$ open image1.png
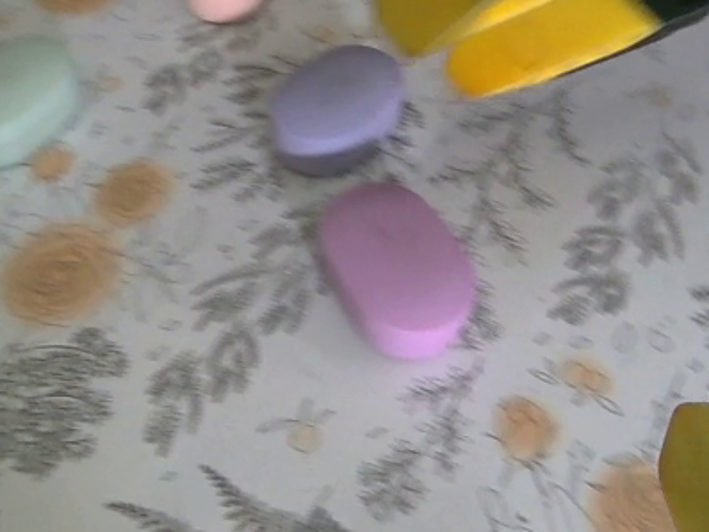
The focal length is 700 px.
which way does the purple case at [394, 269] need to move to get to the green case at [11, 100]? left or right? Left
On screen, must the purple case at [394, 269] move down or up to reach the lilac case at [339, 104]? Up
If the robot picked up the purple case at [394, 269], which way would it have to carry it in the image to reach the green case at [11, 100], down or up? Up
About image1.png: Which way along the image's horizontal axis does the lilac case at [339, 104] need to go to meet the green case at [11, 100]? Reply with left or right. Left
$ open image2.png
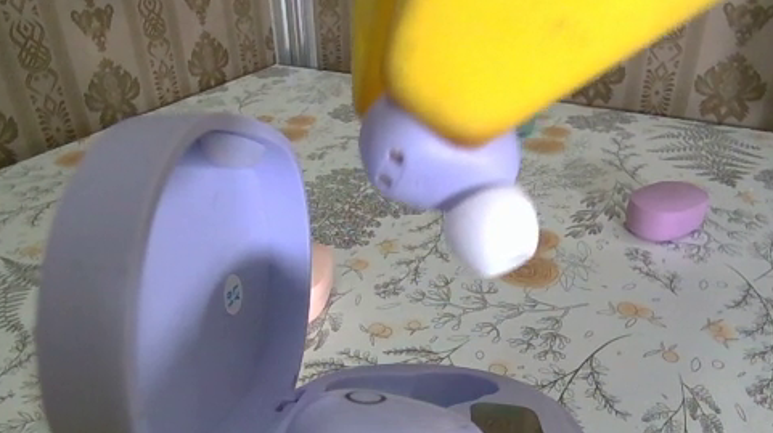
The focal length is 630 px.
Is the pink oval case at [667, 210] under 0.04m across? No
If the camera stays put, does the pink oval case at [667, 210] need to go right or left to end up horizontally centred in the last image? Left
